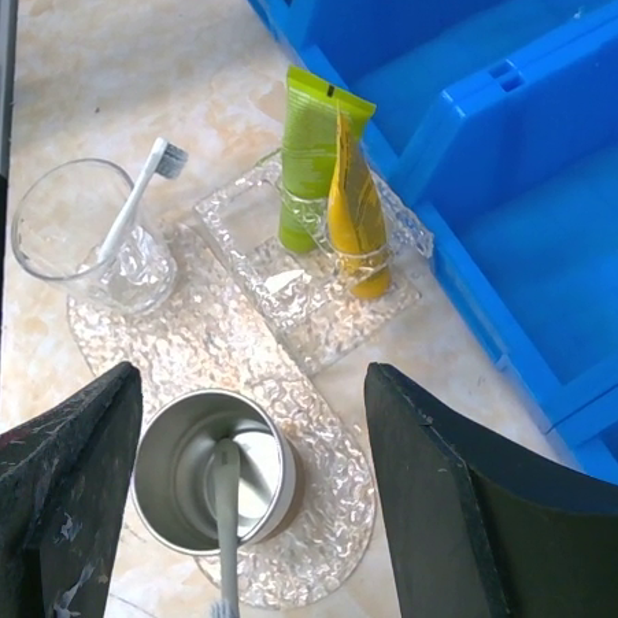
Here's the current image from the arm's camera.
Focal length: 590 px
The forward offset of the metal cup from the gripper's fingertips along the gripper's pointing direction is 75 millimeters.
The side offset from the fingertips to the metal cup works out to 27 millimeters left.
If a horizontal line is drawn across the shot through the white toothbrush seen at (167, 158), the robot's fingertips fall below it.
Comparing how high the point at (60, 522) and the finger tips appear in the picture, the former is lower.
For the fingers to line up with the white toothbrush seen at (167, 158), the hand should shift 45 millimeters left.
